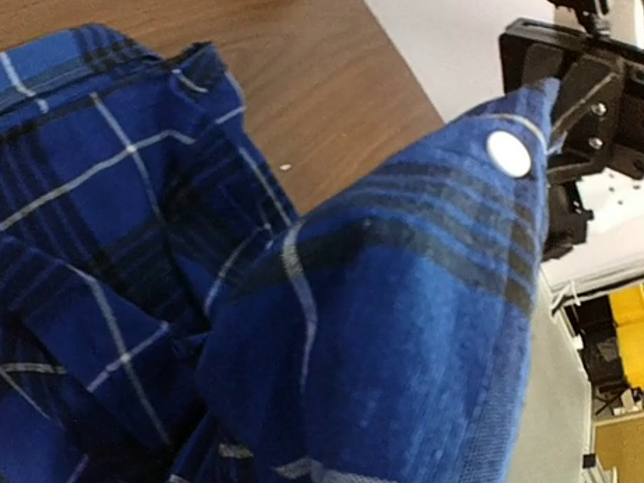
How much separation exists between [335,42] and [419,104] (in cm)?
16.7

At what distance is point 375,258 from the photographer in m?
0.082

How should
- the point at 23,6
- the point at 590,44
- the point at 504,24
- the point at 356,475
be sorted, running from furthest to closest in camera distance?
1. the point at 504,24
2. the point at 23,6
3. the point at 590,44
4. the point at 356,475

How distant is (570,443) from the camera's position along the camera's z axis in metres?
0.636

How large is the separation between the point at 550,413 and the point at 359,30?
1.947 ft

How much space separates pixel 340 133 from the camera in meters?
0.434

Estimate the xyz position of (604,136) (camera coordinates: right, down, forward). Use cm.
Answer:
(14.2, -5.6, 20.7)

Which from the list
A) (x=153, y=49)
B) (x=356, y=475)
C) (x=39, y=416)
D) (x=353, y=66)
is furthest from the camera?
(x=353, y=66)

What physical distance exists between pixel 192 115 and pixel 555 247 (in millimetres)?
405

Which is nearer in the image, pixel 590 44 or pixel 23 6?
pixel 590 44

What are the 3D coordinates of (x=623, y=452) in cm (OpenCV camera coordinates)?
(183.3, 126.4, 225.0)

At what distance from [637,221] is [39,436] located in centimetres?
79.9

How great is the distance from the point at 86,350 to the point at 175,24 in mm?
250

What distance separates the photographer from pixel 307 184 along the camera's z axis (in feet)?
1.217

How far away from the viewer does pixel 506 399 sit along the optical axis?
7.7 centimetres

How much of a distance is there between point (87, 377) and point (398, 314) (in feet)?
0.515

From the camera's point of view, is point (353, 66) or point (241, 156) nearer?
point (241, 156)

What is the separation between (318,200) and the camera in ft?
1.229

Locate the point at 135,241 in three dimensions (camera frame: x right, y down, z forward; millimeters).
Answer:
(-95, -1, 228)

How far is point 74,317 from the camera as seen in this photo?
0.180 meters

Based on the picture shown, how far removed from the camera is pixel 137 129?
244 mm

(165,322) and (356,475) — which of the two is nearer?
(356,475)

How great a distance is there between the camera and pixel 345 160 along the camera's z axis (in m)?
0.422
